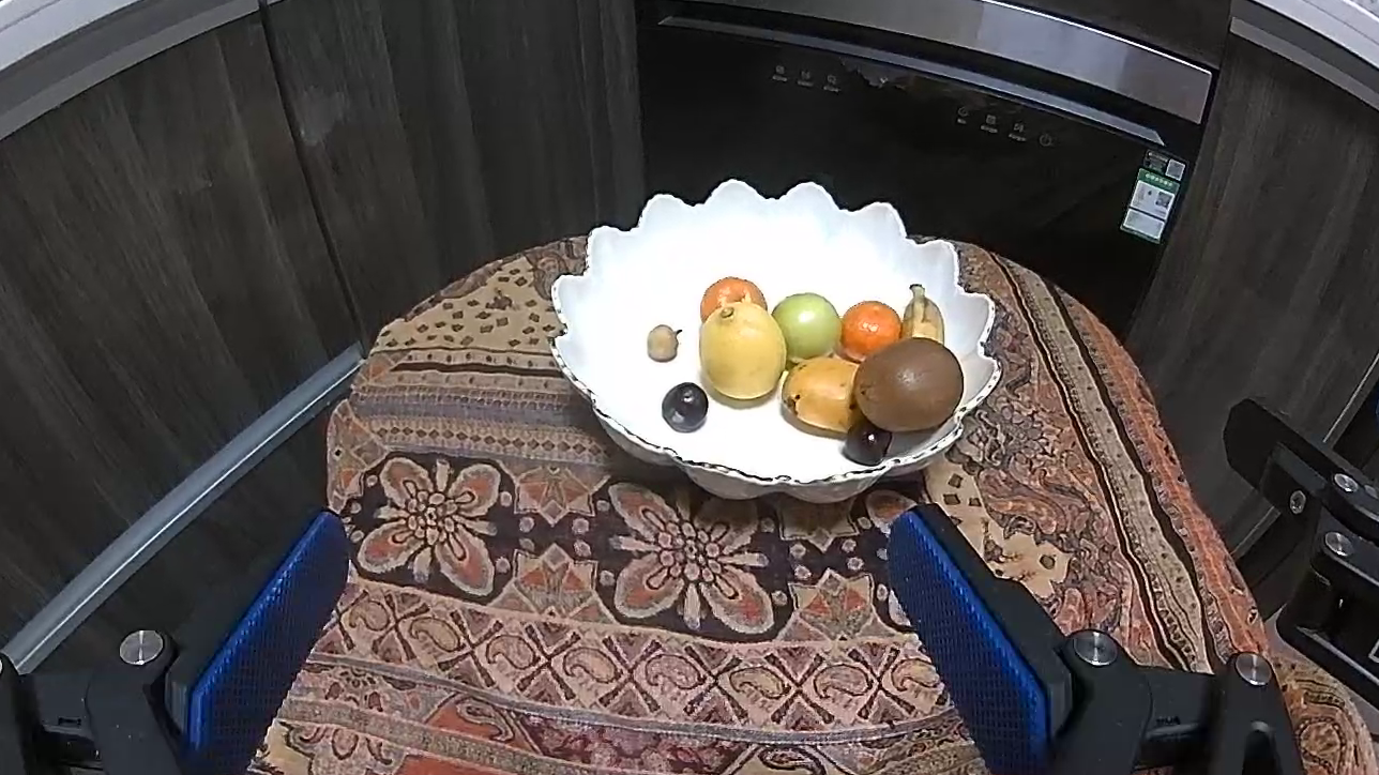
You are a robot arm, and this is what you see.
<question>distance from the brown kiwi located at (907, 384) to the green apple located at (805, 323) (inches)?</question>
<answer>It's about 3.8 in.</answer>
<question>Based on this photo, what's the distance between the yellow lemon located at (741, 350) and the little tan fruit located at (661, 342) (inches)?</question>
<answer>2.8 in</answer>
<question>Depth reading at the small banana located at (923, 318) (inches)?</question>
<answer>It's roughly 15.8 in from the lens.</answer>
<question>depth from camera for the brown kiwi located at (907, 384)
I need it in inches.</question>
<answer>Approximately 13.0 in.</answer>
<question>Is the width of the yellow lemon located at (741, 350) above 1 in? (Y/N)</question>
<answer>Y.</answer>
<question>Which is the far one, the little tan fruit located at (661, 342) or the orange-yellow mango located at (821, 395)?</question>
<answer>I'd go with the little tan fruit.</answer>
<question>Along the viewing direction, how far away is the yellow lemon located at (741, 350) (inches)?</question>
<answer>Maybe 15.2 in.</answer>
